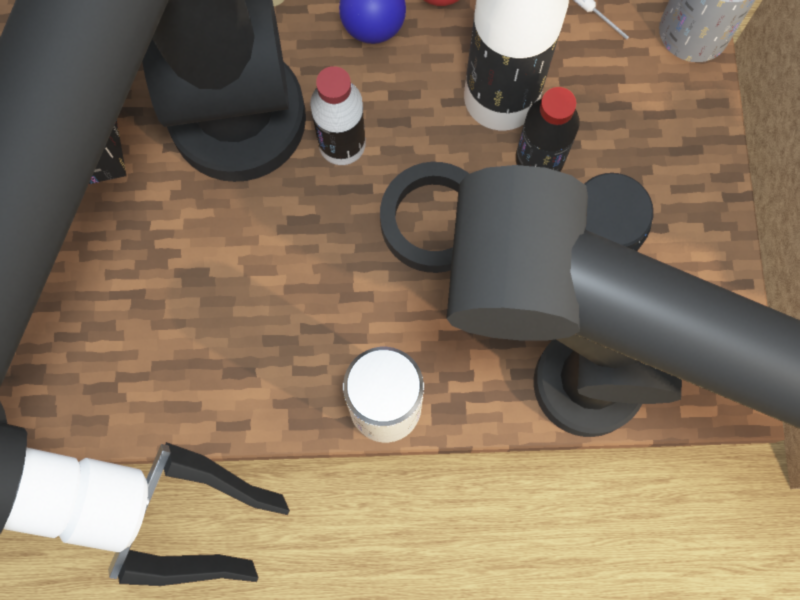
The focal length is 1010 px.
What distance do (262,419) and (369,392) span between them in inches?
6.29

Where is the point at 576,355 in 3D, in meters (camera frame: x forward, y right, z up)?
(0.830, 0.145, -0.046)

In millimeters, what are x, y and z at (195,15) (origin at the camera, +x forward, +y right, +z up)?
(706, -143, 199)

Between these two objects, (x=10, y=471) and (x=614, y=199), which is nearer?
(x=10, y=471)

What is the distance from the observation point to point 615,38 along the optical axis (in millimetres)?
1034

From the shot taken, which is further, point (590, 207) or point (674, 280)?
point (590, 207)

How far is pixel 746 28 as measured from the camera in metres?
1.657

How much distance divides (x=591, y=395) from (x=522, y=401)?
177mm

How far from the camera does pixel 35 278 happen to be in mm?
619

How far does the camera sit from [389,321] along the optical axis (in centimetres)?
96.0

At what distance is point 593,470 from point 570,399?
0.674 m

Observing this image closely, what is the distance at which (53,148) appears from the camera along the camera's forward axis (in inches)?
23.28

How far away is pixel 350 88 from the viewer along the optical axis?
2.896ft

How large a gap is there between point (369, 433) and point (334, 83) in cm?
30.7

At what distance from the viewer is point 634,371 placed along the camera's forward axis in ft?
2.346

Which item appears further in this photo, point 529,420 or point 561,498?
point 561,498

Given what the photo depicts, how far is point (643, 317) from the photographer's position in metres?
0.559

